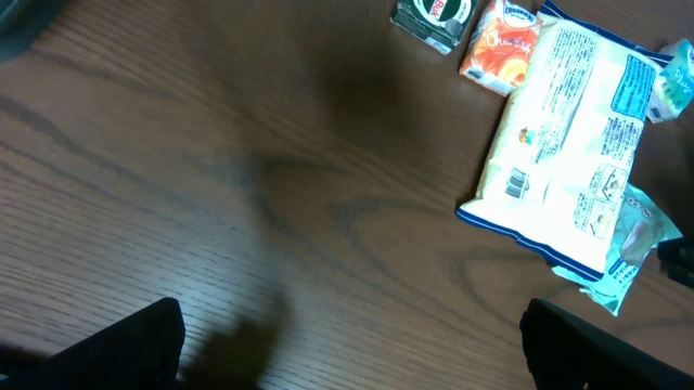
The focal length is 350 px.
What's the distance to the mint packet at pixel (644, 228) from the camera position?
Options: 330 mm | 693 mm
330 mm
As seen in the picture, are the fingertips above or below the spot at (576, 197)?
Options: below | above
below
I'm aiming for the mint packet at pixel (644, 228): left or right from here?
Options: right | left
right
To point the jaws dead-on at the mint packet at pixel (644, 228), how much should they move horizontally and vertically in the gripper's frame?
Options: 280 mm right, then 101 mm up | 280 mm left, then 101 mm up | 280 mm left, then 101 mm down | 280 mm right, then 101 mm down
280 mm right, then 101 mm down
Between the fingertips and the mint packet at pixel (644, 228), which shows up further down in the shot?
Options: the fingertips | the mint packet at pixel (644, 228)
the fingertips
